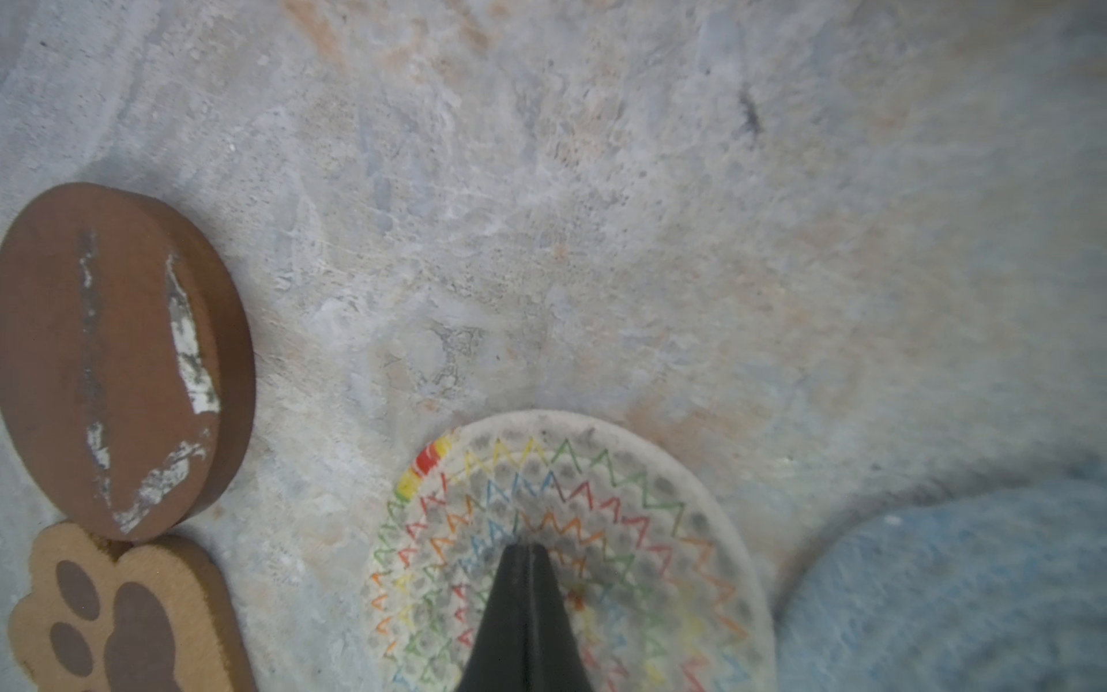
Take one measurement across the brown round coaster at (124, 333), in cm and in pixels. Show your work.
Physical size: about 11.1 cm
Opposite edges: (127, 192), (127, 540)
Apparent size = 540 - 192 = 348 px
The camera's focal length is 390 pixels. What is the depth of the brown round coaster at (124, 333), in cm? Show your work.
Distance from the camera = focal length * physical size / apparent size = 390 * 11.1 / 348 = 12.4 cm
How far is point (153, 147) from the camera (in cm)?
12.7
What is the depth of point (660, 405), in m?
0.09
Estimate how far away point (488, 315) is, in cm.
10.0
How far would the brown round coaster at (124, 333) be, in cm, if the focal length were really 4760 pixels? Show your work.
Distance from the camera = focal length * physical size / apparent size = 4760 * 11.1 / 348 = 151.8 cm
